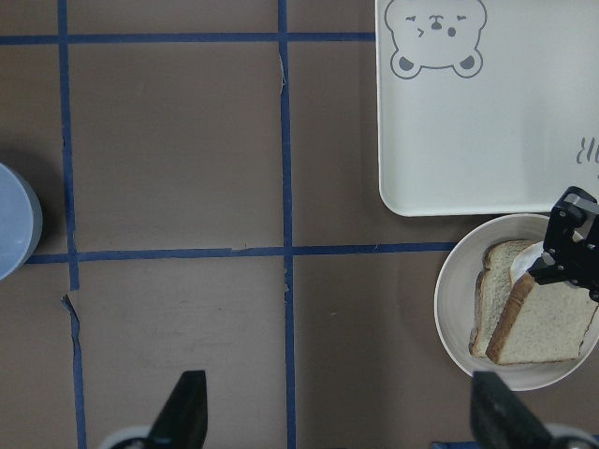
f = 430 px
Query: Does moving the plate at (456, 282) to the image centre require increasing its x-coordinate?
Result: No
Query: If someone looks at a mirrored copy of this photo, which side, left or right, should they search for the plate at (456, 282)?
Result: Left
